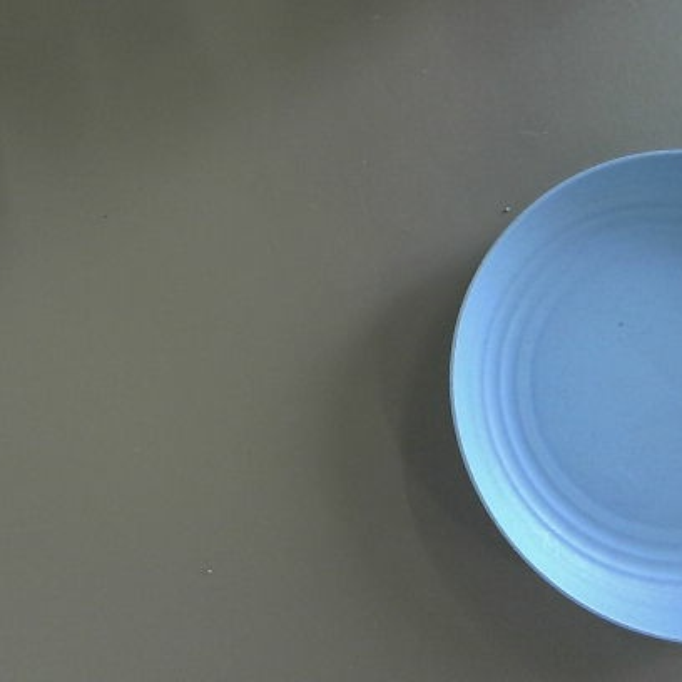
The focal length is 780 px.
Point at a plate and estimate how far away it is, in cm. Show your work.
Position in the image: (614, 346)
Edges: (613, 161), (613, 620)
Size in pixels = 620 − 161 = 459 px
Physical size ≈ 21.0 cm
Distance from the camera = focal length × physical size ÷ size in pixels = 780 × 21.0 ÷ 459 = 35.7 cm
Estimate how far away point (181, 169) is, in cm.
41.2
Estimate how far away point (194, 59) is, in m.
0.42
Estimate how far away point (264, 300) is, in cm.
39.9
